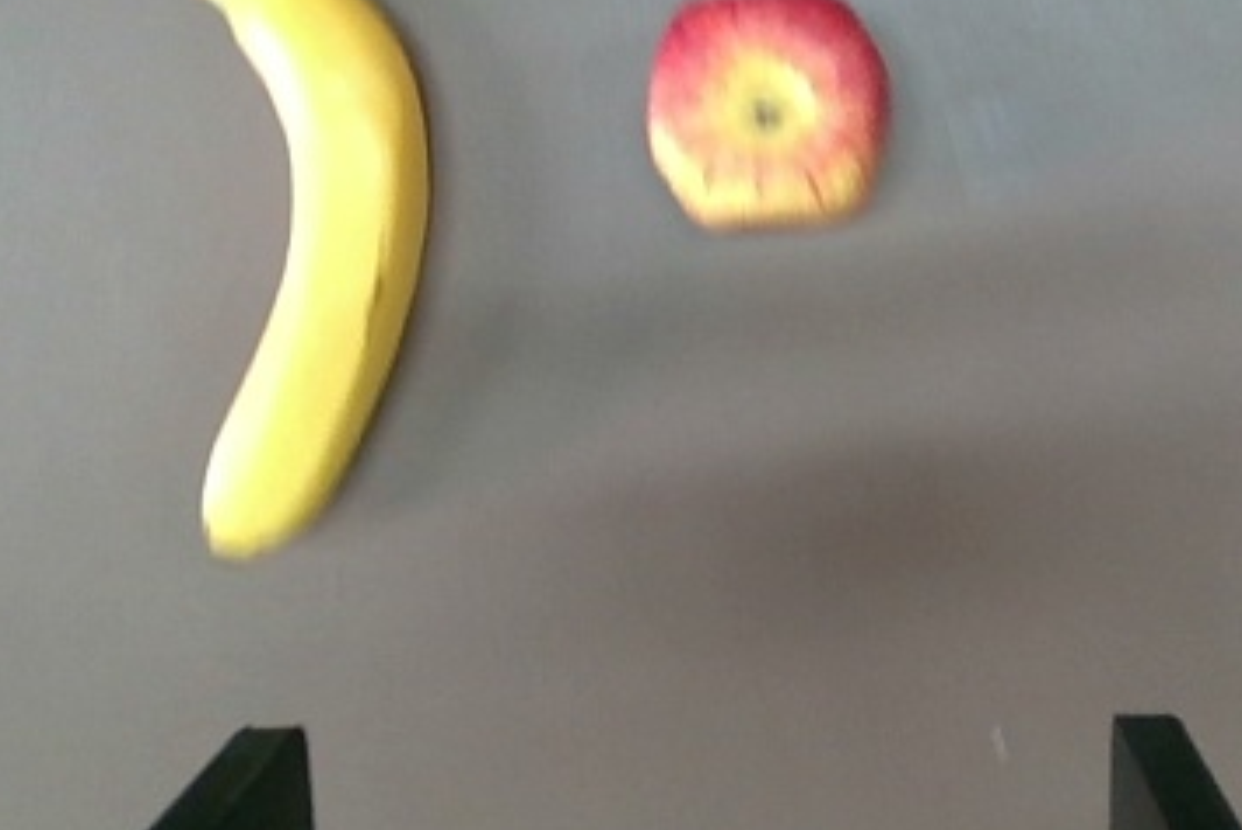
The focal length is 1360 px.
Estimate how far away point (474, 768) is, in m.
0.443
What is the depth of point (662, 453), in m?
0.427
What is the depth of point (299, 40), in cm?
39.0
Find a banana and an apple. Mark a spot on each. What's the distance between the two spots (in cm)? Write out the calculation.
Banana: pixel (330, 64), depth ≈ 38.9 cm
Apple: pixel (767, 99), depth ≈ 36.2 cm
Offset across the image ≈ 12.7 cm
Depth offset = 38.9 - 36.2 = 2.7 cm
Distance = √(offset across the image² + depth offset²) = √(12.7² + 2.7²) = 13.0 cm
